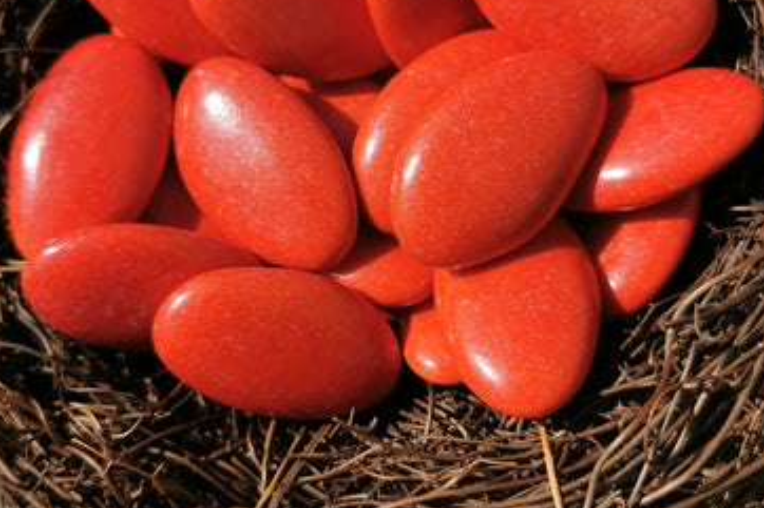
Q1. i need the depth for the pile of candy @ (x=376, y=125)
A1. 20.4 cm

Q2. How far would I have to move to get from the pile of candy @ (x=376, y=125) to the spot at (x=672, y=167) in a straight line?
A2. 3.4 cm

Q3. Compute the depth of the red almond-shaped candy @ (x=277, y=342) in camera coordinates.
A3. 20.1 cm

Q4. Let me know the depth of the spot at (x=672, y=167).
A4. 19.6 cm

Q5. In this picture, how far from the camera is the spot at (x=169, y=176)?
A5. 21.8 cm

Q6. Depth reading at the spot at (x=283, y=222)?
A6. 20.3 cm

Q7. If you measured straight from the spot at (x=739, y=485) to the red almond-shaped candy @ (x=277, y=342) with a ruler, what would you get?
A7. 5.3 cm

